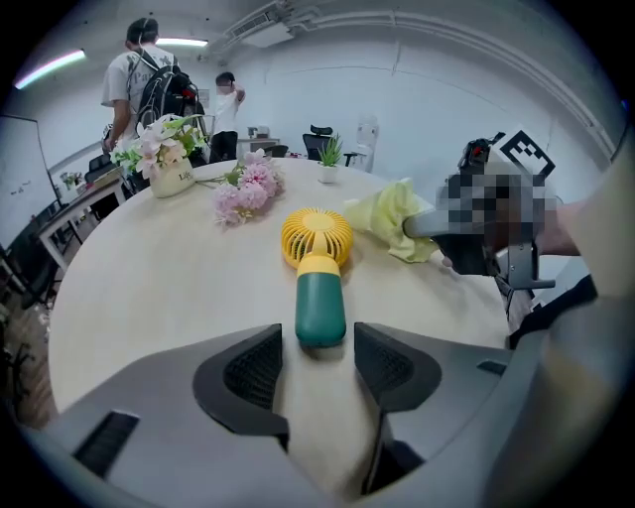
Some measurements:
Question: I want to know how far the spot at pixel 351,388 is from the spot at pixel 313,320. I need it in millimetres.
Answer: 58 millimeters

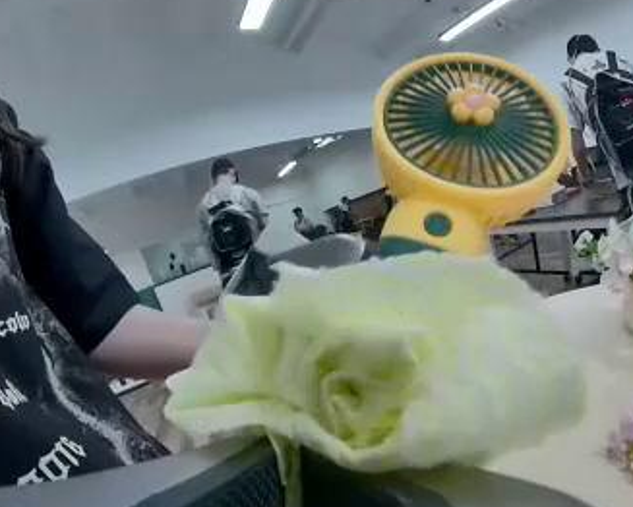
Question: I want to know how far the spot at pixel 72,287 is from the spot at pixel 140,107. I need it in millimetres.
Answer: 3601 millimeters

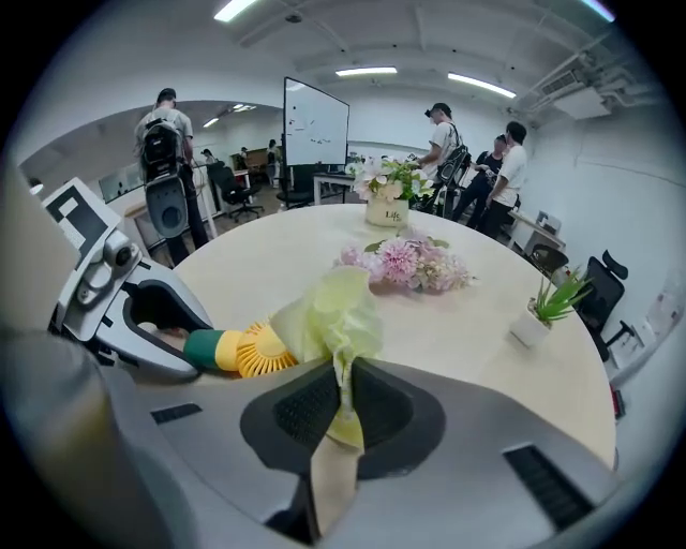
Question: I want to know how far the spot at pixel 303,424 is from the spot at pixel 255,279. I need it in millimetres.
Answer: 224 millimeters

